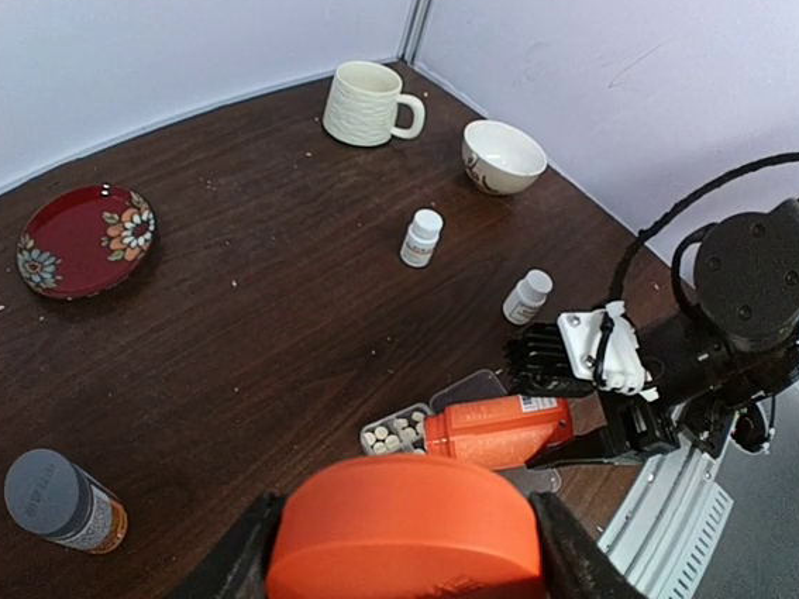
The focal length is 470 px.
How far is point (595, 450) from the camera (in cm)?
25.4
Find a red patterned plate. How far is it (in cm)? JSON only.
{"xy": [88, 238], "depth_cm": 42.4}
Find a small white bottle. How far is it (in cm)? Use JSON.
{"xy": [526, 296], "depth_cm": 46.8}
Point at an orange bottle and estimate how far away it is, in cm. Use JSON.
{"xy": [498, 433], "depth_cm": 30.3}
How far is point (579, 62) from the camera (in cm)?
66.2
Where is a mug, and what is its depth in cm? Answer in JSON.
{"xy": [364, 97], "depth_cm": 57.0}
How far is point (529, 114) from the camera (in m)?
0.776
